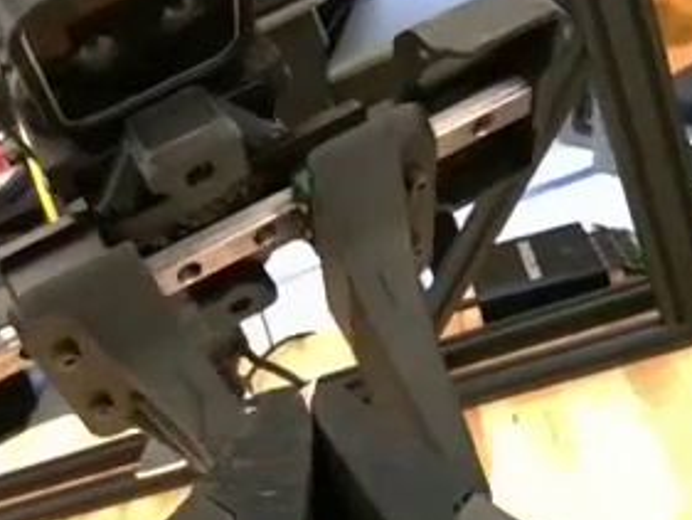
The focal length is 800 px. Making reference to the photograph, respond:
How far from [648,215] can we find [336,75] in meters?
0.44

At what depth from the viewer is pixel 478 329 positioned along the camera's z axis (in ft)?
2.14

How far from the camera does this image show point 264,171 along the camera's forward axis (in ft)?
0.59

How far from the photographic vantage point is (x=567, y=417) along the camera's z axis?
0.57 metres

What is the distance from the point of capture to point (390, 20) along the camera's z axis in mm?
961

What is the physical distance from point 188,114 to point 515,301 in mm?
534

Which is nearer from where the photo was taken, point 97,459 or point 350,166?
point 350,166

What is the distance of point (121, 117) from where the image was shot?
0.17m

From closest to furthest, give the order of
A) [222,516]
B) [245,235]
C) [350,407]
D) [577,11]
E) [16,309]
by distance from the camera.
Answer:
1. [222,516]
2. [350,407]
3. [16,309]
4. [245,235]
5. [577,11]

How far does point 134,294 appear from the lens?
155 mm

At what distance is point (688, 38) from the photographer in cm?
147.0

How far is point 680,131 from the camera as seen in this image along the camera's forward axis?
1.682ft

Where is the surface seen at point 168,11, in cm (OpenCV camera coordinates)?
(-3.4, -4.7, 14.9)

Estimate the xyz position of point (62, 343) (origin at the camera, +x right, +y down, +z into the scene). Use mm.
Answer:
(-57, 17, 154)

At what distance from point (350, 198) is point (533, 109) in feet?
0.22

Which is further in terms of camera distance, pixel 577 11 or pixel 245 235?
pixel 577 11

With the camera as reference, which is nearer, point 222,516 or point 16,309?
point 222,516

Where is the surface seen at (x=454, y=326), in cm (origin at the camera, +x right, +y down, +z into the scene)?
(8.6, 5.6, 68.0)

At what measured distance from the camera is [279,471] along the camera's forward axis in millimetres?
77

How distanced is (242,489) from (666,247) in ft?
1.71

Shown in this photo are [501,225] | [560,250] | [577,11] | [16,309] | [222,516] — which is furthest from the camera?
[560,250]

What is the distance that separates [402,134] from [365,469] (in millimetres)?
101
